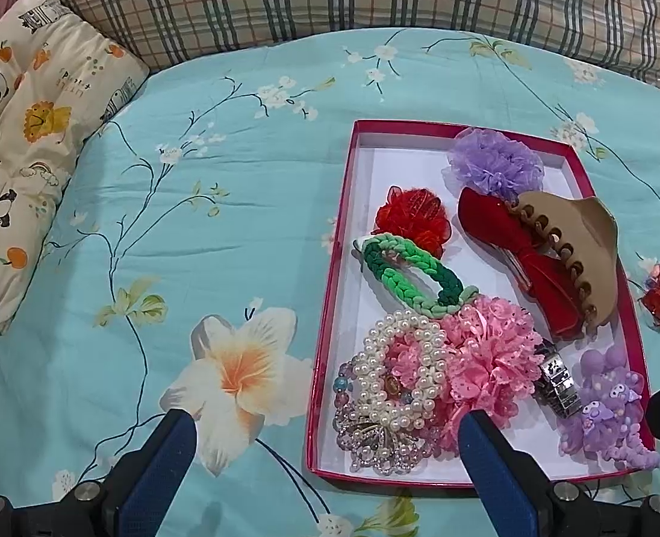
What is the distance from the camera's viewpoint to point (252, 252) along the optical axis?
0.917ft

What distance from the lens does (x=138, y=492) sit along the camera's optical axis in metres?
0.067

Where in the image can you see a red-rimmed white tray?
(344, 255)

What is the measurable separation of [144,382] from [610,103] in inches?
22.70

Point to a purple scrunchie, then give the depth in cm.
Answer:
(495, 163), 27.3 cm

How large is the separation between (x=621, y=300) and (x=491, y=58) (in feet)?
1.018

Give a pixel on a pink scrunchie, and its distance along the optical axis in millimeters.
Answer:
(489, 364), 177 millimeters

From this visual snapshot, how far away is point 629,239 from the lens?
10.49 inches

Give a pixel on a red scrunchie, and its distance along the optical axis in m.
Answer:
(414, 216), 0.252 m

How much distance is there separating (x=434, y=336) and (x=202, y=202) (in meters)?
0.235

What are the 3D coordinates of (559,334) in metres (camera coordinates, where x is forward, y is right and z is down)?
(0.196, 0.142, 0.037)

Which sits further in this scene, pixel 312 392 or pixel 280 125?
pixel 280 125

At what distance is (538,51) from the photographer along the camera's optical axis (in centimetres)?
37.0

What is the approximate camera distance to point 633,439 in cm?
15.3

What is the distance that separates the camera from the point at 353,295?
0.813 feet

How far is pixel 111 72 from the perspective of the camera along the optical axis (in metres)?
0.394

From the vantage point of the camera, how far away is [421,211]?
25.1 cm

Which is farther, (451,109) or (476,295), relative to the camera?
(451,109)

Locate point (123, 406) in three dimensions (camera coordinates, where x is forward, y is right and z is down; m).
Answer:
(0.216, -0.143, 0.091)

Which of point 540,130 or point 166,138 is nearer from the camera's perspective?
point 540,130

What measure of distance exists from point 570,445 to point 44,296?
1.478 feet

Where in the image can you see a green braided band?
(410,276)
